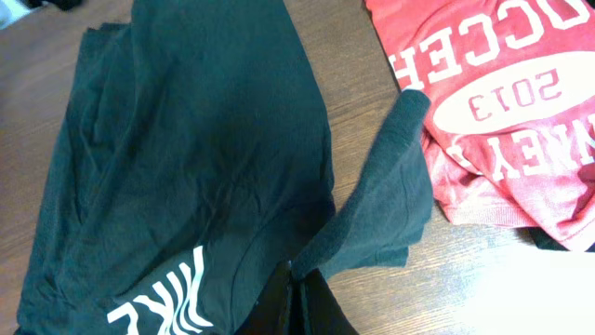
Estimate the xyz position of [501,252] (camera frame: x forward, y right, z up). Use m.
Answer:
(0.299, 0.207, -0.086)

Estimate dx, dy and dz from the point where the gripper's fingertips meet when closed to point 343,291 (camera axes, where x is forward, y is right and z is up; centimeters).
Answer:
(23.6, 5.4, -10.2)

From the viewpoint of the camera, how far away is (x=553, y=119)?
0.919 ft

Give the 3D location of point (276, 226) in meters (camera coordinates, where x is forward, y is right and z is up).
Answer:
(0.353, -0.021, -0.070)

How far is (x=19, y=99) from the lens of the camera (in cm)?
51.4

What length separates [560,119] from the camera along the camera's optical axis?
27.9 centimetres

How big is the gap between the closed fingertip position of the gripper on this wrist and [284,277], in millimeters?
17

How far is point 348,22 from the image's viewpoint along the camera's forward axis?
38.4cm

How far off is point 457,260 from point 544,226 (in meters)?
0.081

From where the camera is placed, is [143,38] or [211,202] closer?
[211,202]

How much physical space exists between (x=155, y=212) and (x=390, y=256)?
0.991ft

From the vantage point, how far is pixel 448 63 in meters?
0.321

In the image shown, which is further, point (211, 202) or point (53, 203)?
point (53, 203)

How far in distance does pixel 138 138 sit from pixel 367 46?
33.6 centimetres

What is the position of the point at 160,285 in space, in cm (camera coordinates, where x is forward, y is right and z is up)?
(37.3, -16.7, -14.7)

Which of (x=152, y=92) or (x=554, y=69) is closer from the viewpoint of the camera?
(x=554, y=69)

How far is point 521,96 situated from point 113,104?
1.697 ft

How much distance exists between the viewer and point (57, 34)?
0.518 metres

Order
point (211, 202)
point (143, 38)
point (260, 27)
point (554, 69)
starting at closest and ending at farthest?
point (554, 69)
point (211, 202)
point (260, 27)
point (143, 38)

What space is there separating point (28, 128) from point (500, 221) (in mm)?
683

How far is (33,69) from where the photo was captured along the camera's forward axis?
1.699ft

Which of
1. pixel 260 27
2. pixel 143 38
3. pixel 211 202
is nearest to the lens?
pixel 211 202

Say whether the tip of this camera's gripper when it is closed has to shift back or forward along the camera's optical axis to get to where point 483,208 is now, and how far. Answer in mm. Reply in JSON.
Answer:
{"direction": "forward", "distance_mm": 195}

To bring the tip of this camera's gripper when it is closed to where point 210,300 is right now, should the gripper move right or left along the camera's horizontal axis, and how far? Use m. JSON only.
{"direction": "left", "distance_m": 0.099}

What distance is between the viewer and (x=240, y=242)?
0.361 meters

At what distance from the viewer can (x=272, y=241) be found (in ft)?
1.140

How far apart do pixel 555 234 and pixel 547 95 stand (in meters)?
0.130
